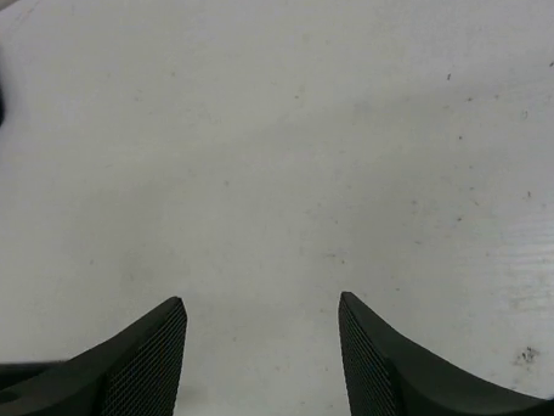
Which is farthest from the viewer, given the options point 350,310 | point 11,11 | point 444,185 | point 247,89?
point 11,11

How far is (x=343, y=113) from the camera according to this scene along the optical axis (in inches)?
12.34

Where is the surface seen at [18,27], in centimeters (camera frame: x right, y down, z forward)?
(-32.2, -22.5, 60.8)

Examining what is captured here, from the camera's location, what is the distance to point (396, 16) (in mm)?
315

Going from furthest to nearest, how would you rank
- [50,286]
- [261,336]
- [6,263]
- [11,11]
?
[11,11] → [6,263] → [50,286] → [261,336]

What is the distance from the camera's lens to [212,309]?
0.321 meters

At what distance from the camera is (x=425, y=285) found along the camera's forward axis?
0.252 metres

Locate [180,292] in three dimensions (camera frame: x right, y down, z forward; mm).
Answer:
(-69, 61, 341)

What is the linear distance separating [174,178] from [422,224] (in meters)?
0.201

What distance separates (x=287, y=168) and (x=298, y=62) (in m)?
0.080

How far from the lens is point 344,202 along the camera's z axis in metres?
0.293

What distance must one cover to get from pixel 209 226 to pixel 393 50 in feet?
0.557

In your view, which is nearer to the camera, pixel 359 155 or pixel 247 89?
pixel 359 155

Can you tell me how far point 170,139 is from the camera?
1.298 ft

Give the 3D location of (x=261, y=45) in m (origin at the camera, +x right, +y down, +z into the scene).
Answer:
(-0.011, -0.122, 0.371)

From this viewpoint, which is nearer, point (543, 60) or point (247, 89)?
point (543, 60)

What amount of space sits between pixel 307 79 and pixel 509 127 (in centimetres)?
13.9

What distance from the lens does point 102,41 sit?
1.622ft

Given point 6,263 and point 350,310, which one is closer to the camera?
point 350,310

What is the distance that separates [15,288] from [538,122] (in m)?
0.454

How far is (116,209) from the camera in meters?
0.405

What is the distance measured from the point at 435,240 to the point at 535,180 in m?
0.057

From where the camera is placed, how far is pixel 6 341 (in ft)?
1.433
